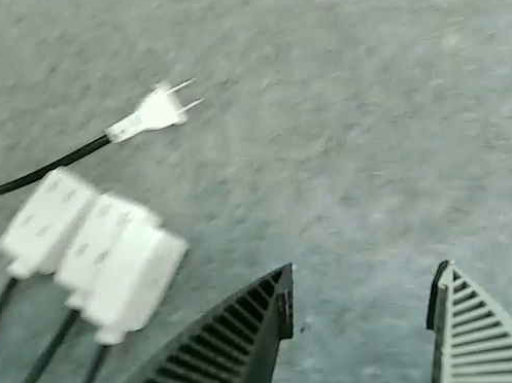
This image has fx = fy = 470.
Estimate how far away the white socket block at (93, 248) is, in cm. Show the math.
True size ≈ 5.1 cm
Endpoints: (61, 284), (135, 203)
Apparent size = √((135 − 61)² + (284 − 203)²) = 110 px
Depth = focal length × true size / apparent size = 470 × 5.1 / 110 = 21.8 cm
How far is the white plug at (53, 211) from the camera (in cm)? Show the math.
True size ≈ 5.8 cm
Endpoints: (14, 276), (76, 176)
Apparent size = √((76 − 14)² + (276 − 176)²) = 118 px
Depth = focal length × true size / apparent size = 470 × 5.8 / 118 = 23.1 cm
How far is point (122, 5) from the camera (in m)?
0.31
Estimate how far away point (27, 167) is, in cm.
27.3
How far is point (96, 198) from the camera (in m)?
0.24
